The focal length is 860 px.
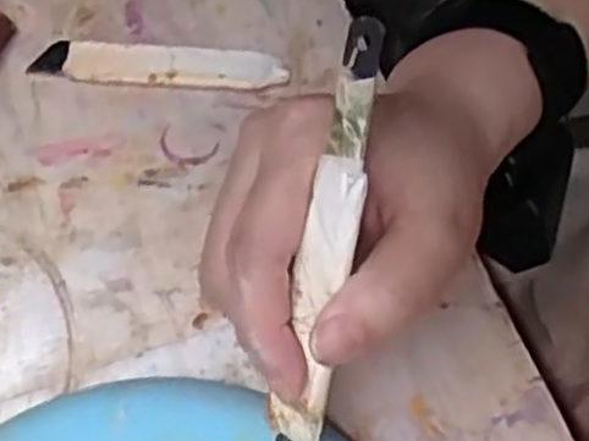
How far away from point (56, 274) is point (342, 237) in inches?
4.96

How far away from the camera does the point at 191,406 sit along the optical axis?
27.0cm

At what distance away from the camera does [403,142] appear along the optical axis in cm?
25.0

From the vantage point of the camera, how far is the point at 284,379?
0.751 feet

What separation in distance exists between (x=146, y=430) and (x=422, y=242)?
0.341 feet

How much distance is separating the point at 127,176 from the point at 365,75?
0.133 meters

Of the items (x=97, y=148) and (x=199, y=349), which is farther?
(x=97, y=148)

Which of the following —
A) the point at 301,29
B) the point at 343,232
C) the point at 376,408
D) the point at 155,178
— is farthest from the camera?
the point at 301,29

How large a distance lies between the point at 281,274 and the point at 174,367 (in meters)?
0.079

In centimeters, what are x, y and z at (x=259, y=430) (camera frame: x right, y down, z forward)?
(-1.1, 6.4, 26.3)

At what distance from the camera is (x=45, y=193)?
319 mm

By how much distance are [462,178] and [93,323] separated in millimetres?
135

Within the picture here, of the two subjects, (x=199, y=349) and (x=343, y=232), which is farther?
(x=199, y=349)

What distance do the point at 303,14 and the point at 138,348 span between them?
161mm

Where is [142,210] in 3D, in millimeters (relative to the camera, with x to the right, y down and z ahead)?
(-57, -4, 317)

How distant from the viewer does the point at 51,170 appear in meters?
0.325

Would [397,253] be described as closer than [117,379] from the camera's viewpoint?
Yes

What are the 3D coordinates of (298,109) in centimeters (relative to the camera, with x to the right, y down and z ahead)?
(0.1, -3.1, 23.9)

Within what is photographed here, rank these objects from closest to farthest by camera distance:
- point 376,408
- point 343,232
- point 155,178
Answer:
point 343,232, point 376,408, point 155,178

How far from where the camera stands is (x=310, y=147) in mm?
235

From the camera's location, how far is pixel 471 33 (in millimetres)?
310

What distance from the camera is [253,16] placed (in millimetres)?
364

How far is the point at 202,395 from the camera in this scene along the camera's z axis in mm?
274
